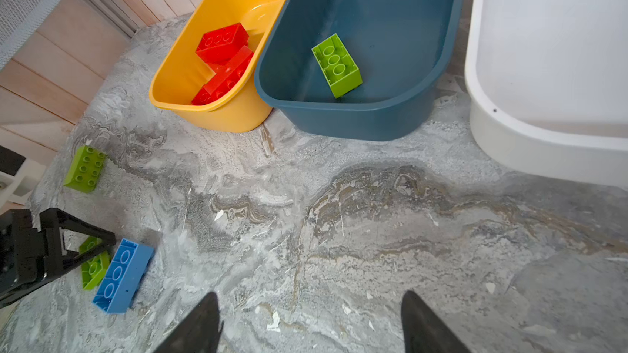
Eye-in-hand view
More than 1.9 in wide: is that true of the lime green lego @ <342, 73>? nope
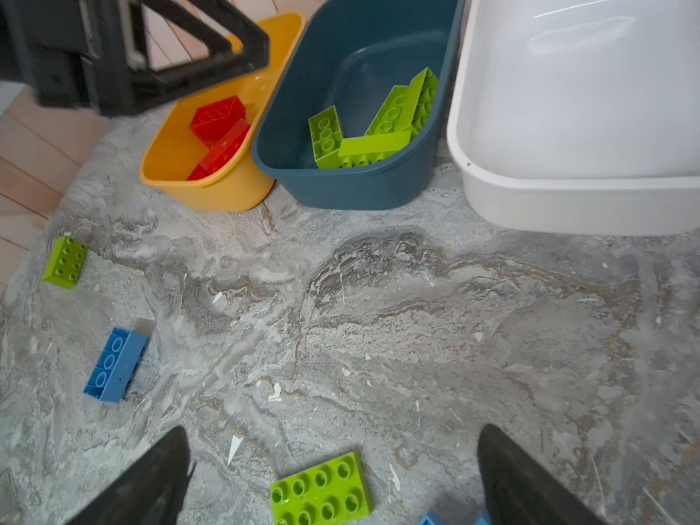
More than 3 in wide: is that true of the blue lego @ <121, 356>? nope
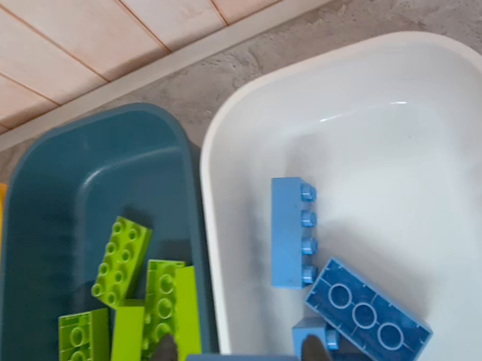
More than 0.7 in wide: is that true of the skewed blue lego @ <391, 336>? yep
